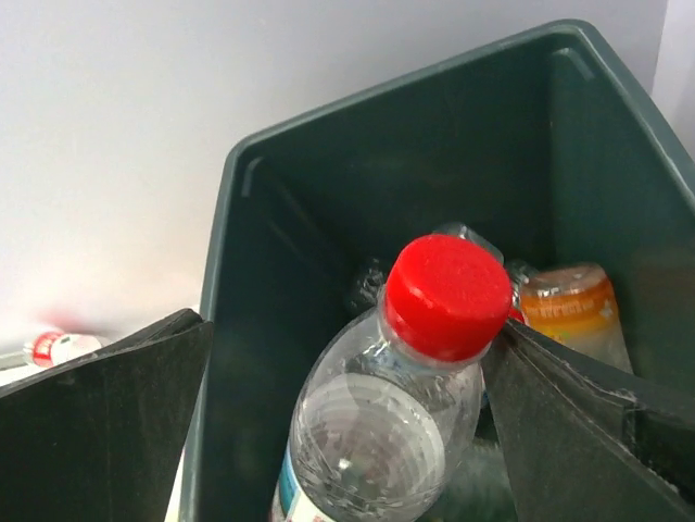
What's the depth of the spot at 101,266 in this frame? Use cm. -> Approx. 65.4 centimetres.
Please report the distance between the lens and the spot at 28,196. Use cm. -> Approx. 53.2 centimetres.
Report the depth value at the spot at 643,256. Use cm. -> Approx. 27.4 centimetres.
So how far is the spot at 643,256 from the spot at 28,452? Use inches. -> Approx. 12.0 inches.
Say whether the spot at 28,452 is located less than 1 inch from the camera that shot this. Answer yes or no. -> No.
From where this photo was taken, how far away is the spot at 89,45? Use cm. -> Approx. 38.0 centimetres.
